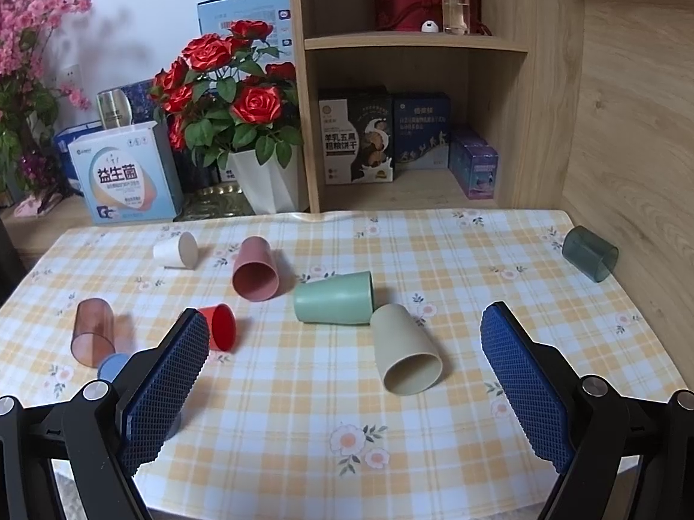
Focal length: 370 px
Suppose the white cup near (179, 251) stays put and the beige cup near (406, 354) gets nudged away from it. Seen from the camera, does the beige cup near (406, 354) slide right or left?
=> right
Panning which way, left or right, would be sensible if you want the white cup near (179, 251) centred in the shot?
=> left
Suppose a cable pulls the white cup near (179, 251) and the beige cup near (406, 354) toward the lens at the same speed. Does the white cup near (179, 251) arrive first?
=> no
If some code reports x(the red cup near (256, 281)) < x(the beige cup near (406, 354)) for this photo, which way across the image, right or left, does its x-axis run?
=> right
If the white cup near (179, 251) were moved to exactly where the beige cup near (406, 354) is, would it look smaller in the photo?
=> no
